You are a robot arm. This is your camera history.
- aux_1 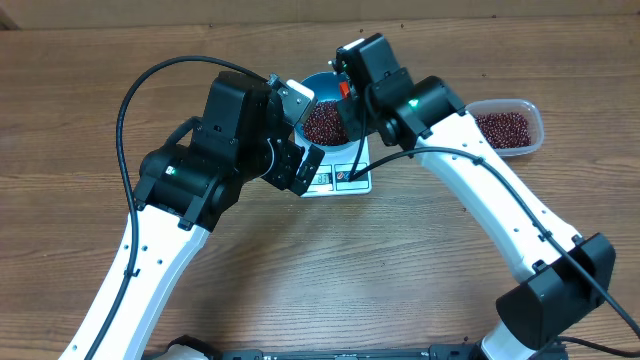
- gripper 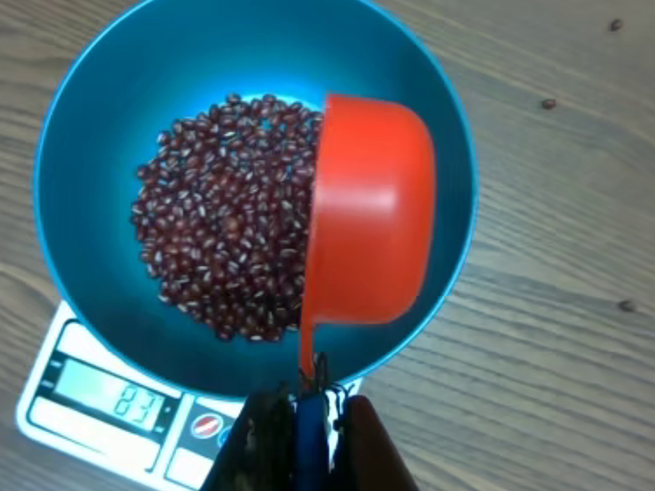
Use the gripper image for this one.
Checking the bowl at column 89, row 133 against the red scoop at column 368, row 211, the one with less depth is the red scoop.
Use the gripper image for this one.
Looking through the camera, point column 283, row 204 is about 26.1cm away.
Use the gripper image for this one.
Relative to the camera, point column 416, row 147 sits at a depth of 13.7cm.
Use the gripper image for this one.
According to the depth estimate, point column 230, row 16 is 23.8cm from the camera.
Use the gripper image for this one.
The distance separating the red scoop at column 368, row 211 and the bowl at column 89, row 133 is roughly 15.4cm.
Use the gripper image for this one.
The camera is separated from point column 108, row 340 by 20.2cm.
